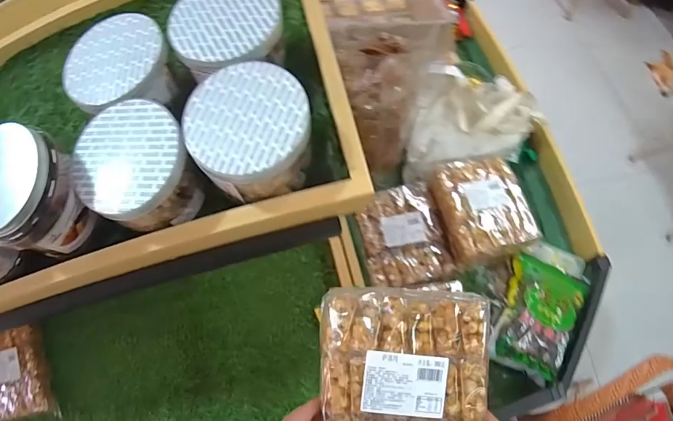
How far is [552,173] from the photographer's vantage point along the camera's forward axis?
920 mm

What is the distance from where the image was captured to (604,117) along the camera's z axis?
1.896m

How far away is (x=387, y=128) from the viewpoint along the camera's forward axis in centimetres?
81.1

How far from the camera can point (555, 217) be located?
36.18 inches

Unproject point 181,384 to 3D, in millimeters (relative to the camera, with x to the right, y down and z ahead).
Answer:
(-279, 296, 708)

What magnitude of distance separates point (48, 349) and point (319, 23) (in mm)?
772

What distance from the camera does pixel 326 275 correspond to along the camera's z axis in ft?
2.524

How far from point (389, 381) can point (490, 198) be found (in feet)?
1.690

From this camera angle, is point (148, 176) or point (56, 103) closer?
point (148, 176)

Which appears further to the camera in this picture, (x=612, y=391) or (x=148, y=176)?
(x=612, y=391)

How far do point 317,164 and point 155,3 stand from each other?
0.287m

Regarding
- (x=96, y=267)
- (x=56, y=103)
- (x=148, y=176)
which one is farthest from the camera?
(x=56, y=103)

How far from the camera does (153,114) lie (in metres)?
0.330

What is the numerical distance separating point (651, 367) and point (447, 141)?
649mm

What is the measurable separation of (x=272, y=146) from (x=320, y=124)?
93 mm

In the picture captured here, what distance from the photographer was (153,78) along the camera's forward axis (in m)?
0.354

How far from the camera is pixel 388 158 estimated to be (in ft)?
2.955

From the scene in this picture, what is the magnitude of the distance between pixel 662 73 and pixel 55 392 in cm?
284.3

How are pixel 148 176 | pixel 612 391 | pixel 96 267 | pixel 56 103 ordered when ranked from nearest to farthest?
1. pixel 148 176
2. pixel 96 267
3. pixel 56 103
4. pixel 612 391

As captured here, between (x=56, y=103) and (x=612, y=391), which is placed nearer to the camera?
(x=56, y=103)

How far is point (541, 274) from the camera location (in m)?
0.779

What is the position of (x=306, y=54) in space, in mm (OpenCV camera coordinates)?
(-31, -153, 419)

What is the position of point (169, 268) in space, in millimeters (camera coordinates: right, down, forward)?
(-164, 52, 413)
